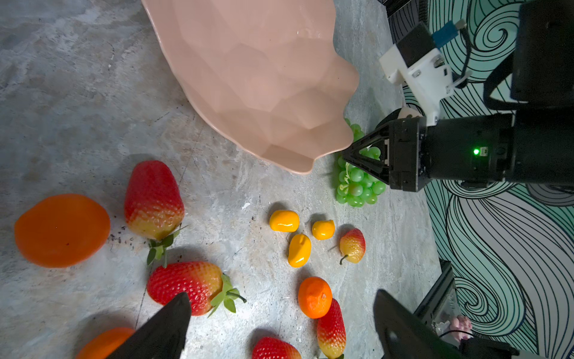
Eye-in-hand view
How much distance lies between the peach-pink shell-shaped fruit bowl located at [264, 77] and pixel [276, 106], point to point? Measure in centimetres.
3.8 centimeters.
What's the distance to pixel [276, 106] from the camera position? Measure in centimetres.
26.5 centimeters.
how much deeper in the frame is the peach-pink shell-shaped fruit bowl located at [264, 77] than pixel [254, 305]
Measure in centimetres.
4.4 centimeters.
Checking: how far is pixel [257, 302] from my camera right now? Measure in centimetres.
22.0 centimeters.
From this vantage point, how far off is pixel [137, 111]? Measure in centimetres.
17.7 centimeters.
